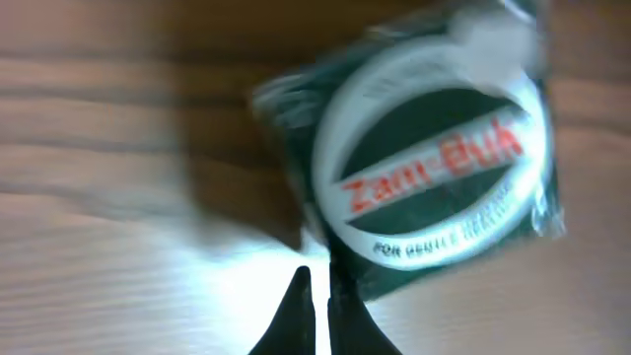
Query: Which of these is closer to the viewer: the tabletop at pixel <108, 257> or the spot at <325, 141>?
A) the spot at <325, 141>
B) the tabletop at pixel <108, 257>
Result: A) the spot at <325, 141>
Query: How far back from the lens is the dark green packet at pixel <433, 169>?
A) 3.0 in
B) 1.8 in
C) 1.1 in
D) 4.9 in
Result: A) 3.0 in
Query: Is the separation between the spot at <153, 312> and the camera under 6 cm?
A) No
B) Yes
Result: A) No
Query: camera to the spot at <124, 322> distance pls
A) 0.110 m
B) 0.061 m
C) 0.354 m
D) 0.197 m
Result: A) 0.110 m
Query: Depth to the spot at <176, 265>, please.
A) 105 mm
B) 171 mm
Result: A) 105 mm
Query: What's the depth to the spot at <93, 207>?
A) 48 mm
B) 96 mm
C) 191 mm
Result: B) 96 mm
